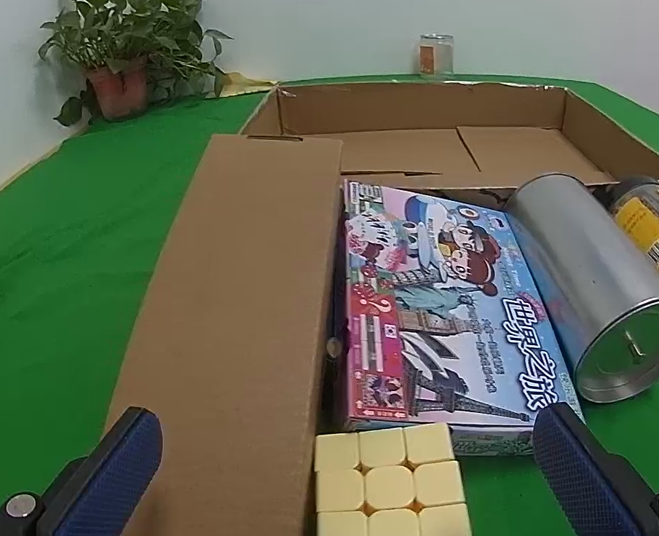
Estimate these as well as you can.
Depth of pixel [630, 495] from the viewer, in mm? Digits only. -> 61
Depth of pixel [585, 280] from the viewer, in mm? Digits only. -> 248
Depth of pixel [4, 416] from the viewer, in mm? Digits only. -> 276
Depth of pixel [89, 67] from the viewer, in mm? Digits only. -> 935
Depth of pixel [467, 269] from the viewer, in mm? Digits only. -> 282
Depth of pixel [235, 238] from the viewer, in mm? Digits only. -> 227
